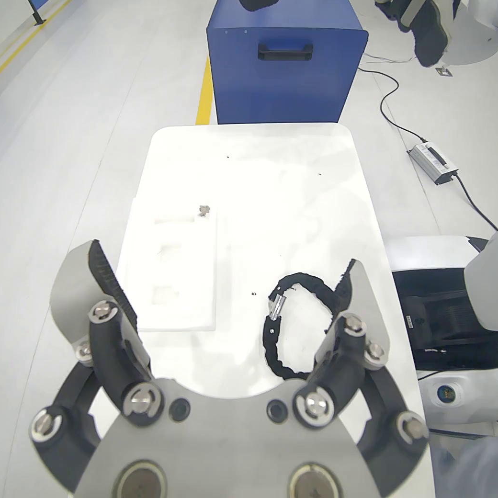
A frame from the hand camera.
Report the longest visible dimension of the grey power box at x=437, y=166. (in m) I'd say 0.284 m.
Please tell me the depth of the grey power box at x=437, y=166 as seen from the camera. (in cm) Roughly 126.7 cm from the viewpoint.
